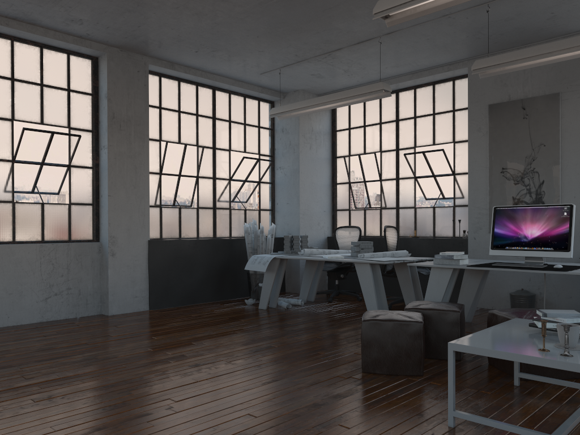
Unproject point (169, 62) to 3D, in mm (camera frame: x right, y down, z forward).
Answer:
(-1604, -2248, 6661)

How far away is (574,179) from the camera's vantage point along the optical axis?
5.78m

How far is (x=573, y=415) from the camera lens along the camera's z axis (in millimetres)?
2565

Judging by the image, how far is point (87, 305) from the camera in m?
6.07

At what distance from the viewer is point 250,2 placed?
4.92 meters

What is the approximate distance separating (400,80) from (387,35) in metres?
1.68

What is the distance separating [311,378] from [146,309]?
354 cm

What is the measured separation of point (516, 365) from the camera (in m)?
3.32

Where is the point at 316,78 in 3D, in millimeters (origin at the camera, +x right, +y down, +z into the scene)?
(398, -2263, 7423)

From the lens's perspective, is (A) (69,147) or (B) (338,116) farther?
(B) (338,116)

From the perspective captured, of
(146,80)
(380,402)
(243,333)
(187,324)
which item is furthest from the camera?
(146,80)

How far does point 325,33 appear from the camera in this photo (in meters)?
5.71

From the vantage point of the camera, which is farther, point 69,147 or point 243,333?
point 69,147

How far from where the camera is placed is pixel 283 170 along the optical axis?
8.27 m

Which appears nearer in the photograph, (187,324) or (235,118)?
(187,324)

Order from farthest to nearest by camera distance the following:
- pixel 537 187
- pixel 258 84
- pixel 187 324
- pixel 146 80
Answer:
pixel 258 84
pixel 146 80
pixel 537 187
pixel 187 324

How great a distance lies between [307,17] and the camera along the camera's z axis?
5265mm

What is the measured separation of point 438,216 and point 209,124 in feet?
11.9

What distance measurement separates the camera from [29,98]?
18.6 ft

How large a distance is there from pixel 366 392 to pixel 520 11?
4.25 m

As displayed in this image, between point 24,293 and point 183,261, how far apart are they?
6.49ft

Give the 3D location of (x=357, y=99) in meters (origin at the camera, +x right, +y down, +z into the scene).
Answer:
(0.82, -1.61, 6.12)

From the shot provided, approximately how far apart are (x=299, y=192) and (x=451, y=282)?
11.9ft
